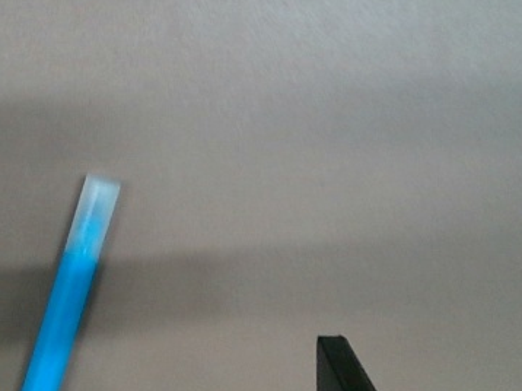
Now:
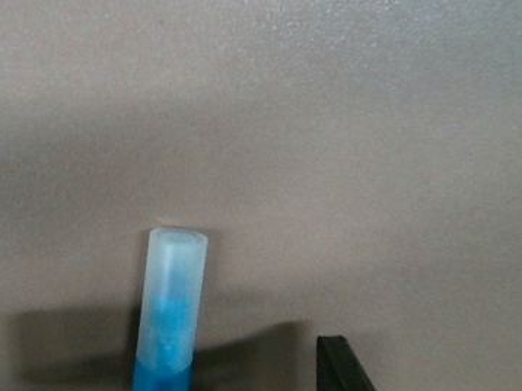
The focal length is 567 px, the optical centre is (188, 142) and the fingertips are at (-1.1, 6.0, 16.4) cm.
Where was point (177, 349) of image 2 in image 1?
[90, 253]
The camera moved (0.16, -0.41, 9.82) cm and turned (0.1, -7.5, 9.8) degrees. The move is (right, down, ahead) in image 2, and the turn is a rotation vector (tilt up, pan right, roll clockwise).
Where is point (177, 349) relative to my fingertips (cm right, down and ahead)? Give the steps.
In image 1: (90, 253)
Lens distortion: small
With the camera's turn undone = (90, 253) rotated by (-0.1, 7.5, -9.8) degrees = (185, 261)
Shift in y = 261 - 349 = -88 px
Pixels from centre = 261 - 142 = 119 px
Depth = (focal length × move down - pixels from centre × move ahead) / shift = (567 × (-0.41) - 119 × 9.82) / (-88) = (-232.47 - 1168.58) / (-88) = -1401.05 / (-88) = 15.9 cm
Right of the camera = (x - centre x) × depth / focal length = (177 - 188) × 15.9 / 567 = -0.3 cm
Down from the camera = (y - centre y) × depth / focal length = (349 - 142) × 15.9 / 567 = 5.8 cm
From the fingertips = (right, down, depth) - fingertips = (-0.3, 5.8, 15.9) - (-1.1, 6.0, 16.4) = (0.8, -0.2, -0.5) cm
Would closing now pinch that exact spot? yes
